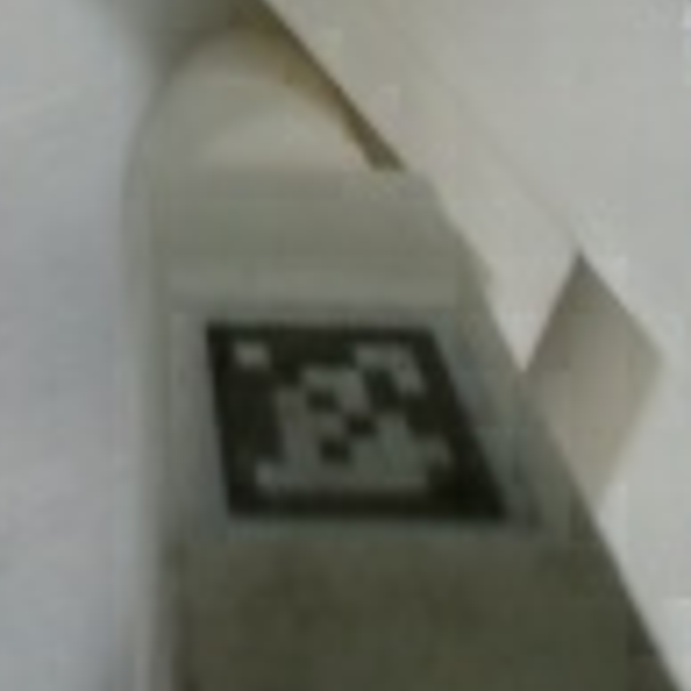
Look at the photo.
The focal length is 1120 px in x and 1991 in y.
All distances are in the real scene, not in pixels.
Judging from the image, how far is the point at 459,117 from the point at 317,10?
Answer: 18 mm.
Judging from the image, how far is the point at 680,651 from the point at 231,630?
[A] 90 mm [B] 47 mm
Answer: [A]
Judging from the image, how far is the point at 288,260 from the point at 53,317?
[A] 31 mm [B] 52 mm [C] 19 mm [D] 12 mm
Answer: [B]
